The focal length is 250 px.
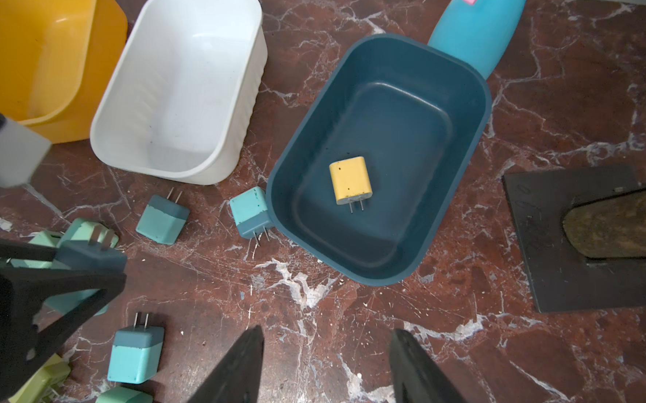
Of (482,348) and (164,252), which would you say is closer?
(482,348)

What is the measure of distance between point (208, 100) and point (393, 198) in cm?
28.9

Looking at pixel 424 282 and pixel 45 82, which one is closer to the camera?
pixel 424 282

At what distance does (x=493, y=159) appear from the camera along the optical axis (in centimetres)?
30.4

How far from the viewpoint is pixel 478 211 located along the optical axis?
0.291m

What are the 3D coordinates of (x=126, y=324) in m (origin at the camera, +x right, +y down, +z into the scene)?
(-0.232, 0.135, 0.292)

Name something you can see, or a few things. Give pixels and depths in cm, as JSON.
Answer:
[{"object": "dark blue box", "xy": [392, 130], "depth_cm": 31.8}, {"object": "black base plate", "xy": [548, 271], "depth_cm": 26.6}, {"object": "yellow plug", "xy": [351, 182], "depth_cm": 27.9}]

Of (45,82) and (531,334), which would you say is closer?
(531,334)

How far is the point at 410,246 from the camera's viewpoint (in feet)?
0.842

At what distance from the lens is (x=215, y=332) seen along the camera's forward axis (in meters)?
0.282

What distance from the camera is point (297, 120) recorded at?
1.109 feet

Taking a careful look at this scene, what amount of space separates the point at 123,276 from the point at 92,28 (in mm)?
325

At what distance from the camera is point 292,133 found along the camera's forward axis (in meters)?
0.334

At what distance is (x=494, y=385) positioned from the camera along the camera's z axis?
249 millimetres

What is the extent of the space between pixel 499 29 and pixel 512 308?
0.268 metres

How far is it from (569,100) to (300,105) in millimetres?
350

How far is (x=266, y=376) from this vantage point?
0.268 m

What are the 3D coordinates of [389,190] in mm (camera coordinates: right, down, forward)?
(81, -12, 300)
